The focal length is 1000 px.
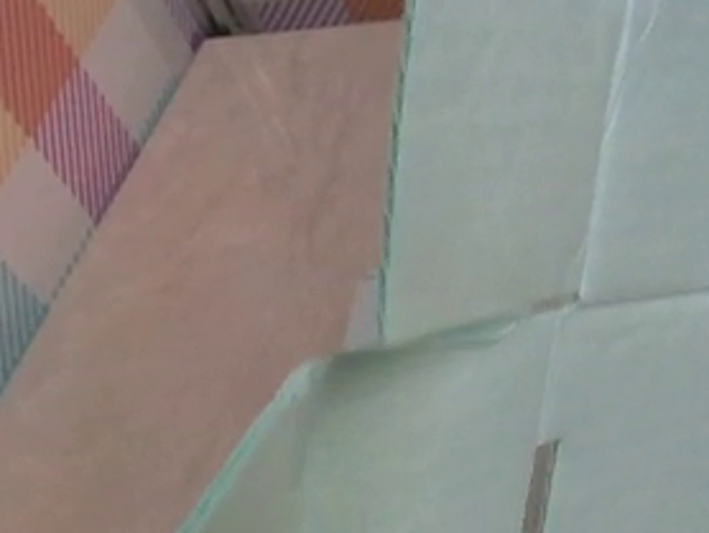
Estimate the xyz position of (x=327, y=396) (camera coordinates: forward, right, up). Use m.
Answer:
(0.099, -0.003, -0.013)

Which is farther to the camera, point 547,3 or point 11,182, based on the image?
point 11,182

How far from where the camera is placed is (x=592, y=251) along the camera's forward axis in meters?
0.125

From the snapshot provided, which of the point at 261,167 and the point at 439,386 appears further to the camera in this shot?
the point at 261,167

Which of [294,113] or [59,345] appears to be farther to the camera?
[294,113]

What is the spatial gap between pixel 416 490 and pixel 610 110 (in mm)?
50

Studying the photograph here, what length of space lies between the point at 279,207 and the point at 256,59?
0.190 metres

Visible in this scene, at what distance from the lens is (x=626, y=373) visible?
0.445 ft

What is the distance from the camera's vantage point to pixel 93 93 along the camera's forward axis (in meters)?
0.801

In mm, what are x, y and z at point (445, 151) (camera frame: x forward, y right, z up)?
(103, 9, 11)

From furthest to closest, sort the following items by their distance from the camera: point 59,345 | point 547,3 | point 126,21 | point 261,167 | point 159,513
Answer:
point 126,21 → point 261,167 → point 59,345 → point 159,513 → point 547,3

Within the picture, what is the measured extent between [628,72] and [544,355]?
0.035 meters

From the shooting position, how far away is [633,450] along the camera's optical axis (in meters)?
0.141

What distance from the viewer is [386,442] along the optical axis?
106 mm

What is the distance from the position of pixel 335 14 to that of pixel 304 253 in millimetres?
330

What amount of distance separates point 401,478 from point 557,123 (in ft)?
0.141

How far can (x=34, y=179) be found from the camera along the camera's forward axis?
73.9cm

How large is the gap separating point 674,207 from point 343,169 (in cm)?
59.2

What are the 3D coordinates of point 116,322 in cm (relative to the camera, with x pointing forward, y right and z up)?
(69.5, -16.7, -4.0)

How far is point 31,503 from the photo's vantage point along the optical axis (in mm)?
608

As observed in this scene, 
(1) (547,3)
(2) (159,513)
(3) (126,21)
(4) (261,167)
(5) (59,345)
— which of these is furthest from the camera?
(3) (126,21)

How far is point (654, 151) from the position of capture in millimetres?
129

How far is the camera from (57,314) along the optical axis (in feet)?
2.366
